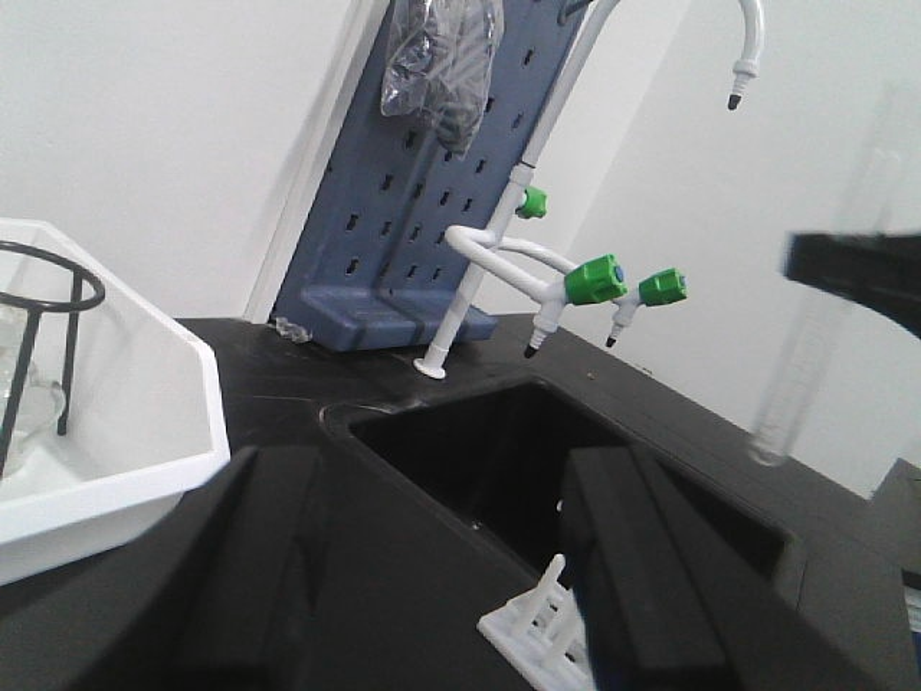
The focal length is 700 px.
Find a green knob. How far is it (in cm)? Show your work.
Location: (596, 281)
Opposite edges: (566, 291), (622, 272)
Apparent size = sqrt((622 - 566)^2 + (291 - 272)^2) = 59 px
Physical size ≈ 5.4 cm
Distance = focal length * physical size / apparent size = 700 * 5.4 / 59 = 64.1 cm
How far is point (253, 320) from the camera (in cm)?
79.7
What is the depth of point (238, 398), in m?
0.62
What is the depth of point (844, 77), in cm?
122.4
